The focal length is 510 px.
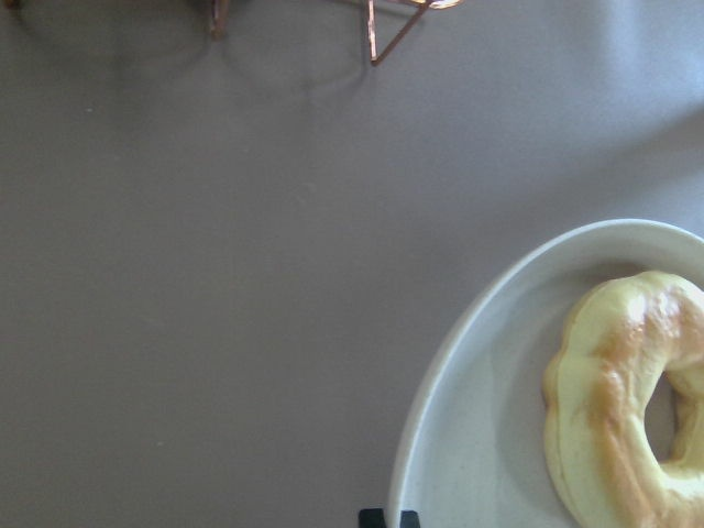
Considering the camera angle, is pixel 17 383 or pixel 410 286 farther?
pixel 410 286

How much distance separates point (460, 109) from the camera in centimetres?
27.2

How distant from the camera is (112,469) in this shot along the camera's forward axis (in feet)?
0.628

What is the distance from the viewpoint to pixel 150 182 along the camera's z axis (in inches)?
8.30

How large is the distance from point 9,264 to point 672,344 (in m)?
0.250

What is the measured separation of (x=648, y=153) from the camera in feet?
1.046

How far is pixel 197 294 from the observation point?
0.695 feet

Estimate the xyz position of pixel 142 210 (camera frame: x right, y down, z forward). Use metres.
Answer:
(-0.086, -0.023, 0.208)

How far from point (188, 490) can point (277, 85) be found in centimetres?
17.8

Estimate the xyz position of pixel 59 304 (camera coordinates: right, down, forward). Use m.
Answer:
(-0.111, 0.014, 0.193)

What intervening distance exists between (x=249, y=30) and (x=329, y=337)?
14.5 cm

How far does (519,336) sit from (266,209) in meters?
0.119

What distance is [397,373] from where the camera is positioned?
0.235 metres

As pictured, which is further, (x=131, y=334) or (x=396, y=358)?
(x=396, y=358)

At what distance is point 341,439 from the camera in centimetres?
22.0

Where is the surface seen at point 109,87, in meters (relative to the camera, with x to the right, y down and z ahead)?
(-0.100, -0.074, 0.210)

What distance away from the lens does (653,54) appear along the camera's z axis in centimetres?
33.5

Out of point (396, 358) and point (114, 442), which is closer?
point (114, 442)

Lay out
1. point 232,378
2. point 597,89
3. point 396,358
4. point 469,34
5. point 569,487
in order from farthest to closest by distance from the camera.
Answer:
point 597,89 → point 469,34 → point 396,358 → point 232,378 → point 569,487

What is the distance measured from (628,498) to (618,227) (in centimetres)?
9.9

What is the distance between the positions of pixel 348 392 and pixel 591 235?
0.389 ft

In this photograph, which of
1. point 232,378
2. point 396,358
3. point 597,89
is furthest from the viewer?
point 597,89

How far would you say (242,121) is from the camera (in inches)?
9.01
